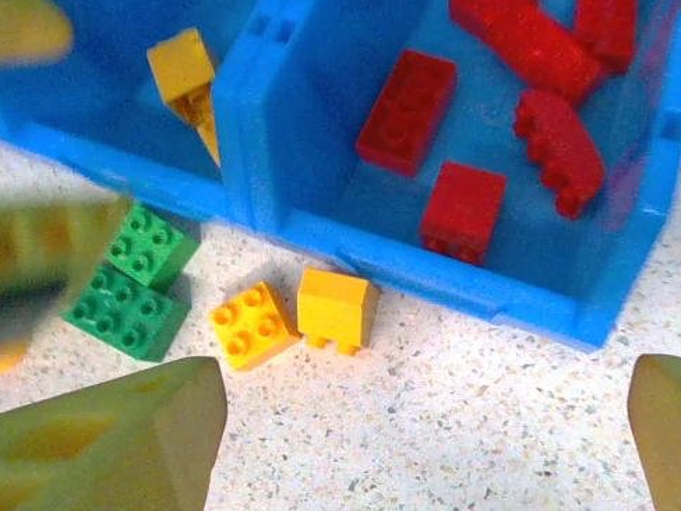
Looking through the back of a transparency of this image, is the red lego brick located at (x=410, y=106) on the left or right of the yellow brick located at (x=253, y=326)?
Answer: left
If I tell you to grab whichever is farther right in the image, which do you take, the red lego brick located at (x=410, y=106) or the yellow brick located at (x=253, y=326)?
Answer: the red lego brick
Starting a slow upward pan at the bottom of the picture, which would a viewer see before the other: the red lego brick located at (x=410, y=106) or the yellow brick located at (x=253, y=326)?
Answer: the yellow brick
